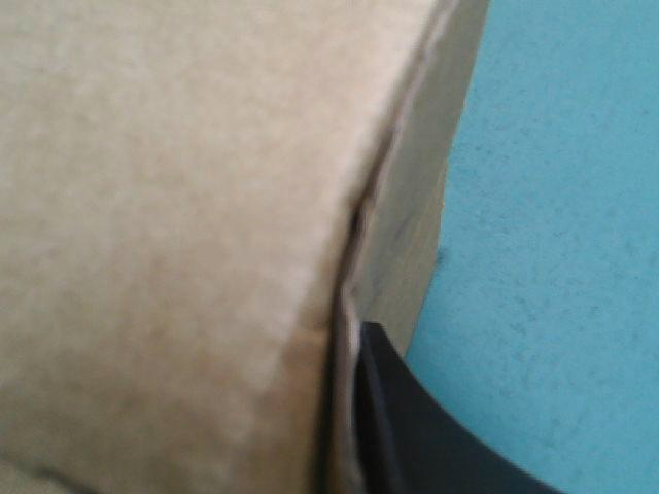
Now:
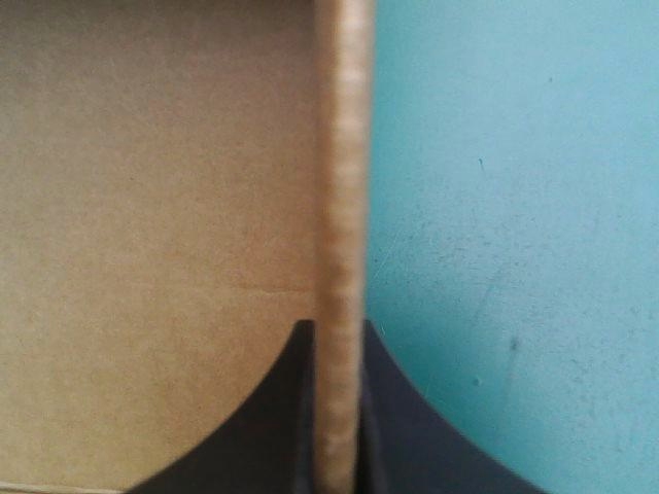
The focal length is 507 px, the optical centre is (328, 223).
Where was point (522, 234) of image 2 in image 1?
[501, 107]
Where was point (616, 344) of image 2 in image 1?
[590, 289]
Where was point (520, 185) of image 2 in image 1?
[519, 40]
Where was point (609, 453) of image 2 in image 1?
[534, 444]
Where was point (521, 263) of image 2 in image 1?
[486, 148]
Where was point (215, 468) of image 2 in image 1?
on the gripper
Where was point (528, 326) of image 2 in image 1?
[469, 237]
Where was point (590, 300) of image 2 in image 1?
[571, 219]
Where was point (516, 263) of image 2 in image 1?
[479, 147]
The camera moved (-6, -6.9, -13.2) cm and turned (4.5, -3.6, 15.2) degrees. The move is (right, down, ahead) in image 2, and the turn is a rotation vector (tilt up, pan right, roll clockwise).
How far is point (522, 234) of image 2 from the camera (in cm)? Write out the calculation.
Same point in image 1: (501, 107)
Lens distortion: small
With the camera's turn undone = (501, 107) rotated by (-4.5, 3.6, -15.2) degrees = (502, 100)
Parallax in y = 100 − 234 = -134 px
Pixels from centre = 100 − 223 = -123 px
Depth = (focal length × move down − pixels from centre × move ahead) / parallax = (507 × (-6.9) − (-123) × (-13.2)) / (-134) = (-3498.3 − 1623.6) / (-134) = -5121.9 / (-134) = 38.2 cm
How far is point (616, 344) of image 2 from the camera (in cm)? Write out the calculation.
Same point in image 1: (590, 289)
Lens distortion: small
With the camera's turn undone = (590, 289) rotated by (-4.5, 3.6, -15.2) degrees = (648, 254)
Parallax in y = 254 − 344 = -90 px
Pixels from centre = 254 − 223 = 31 px
Depth = (focal length × move down − pixels from centre × move ahead) / parallax = (507 × (-6.9) − 31 × (-13.2)) / (-90) = (-3498.3 − (-409.2)) / (-90) = -3089.1 / (-90) = 34.3 cm
